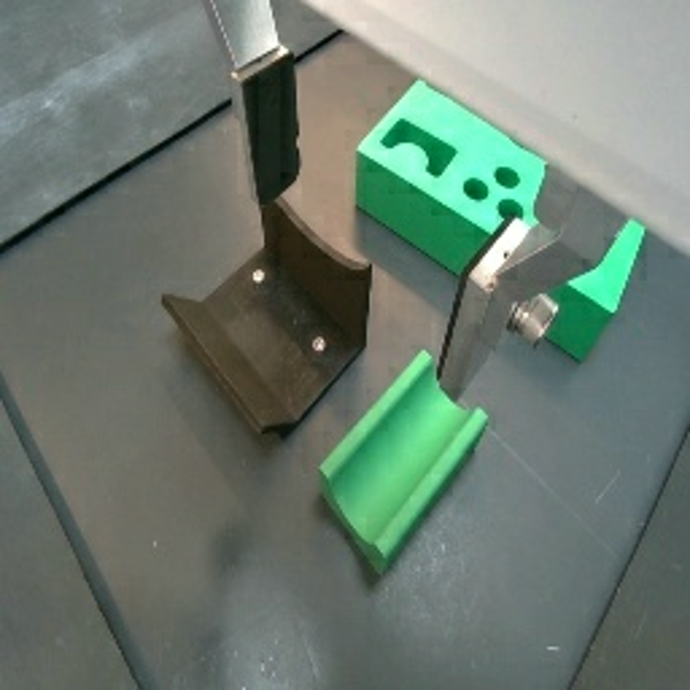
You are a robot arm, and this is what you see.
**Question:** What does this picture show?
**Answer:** It shows a robot gripper above a dark work surface with a black bracket and green shaped parts on it.

**Question:** From where this photo was taken, how far away is point (106, 22)? Round it.
**Answer:** about 42 cm

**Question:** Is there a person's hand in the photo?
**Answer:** No, there isn't.

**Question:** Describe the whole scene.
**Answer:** Two gripper fingers reach in from the top over a dark grey surface. Below them are a black bracket held by two screws and a green piece with a curved channel. Behind them is a larger green block with several holes cut into its top, partly hidden by the gripper.

**Question:** Is point (82, 66) nearer the camera than point (154, 475), or is it the reverse?
**Answer:** point (154, 475)

**Question:** Determine whether the point located at (551, 454) is located at a distance greater than 12 cm from the camera.
**Answer:** yes

